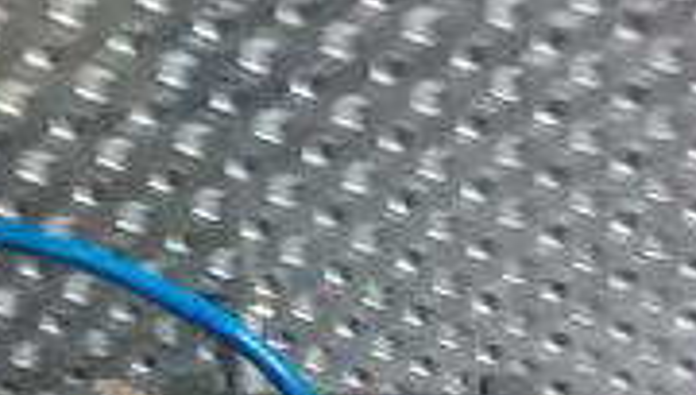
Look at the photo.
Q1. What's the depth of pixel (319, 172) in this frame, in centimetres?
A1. Roughly 30 centimetres.

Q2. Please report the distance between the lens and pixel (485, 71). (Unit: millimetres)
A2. The depth is 290 millimetres.

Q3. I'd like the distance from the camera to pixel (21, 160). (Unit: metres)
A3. Somewhere near 0.29 metres.

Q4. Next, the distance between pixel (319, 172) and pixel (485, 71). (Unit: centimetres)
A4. Around 5 centimetres.

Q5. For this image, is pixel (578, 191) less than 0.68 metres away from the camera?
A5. Yes.

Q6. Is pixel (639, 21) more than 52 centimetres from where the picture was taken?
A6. No.

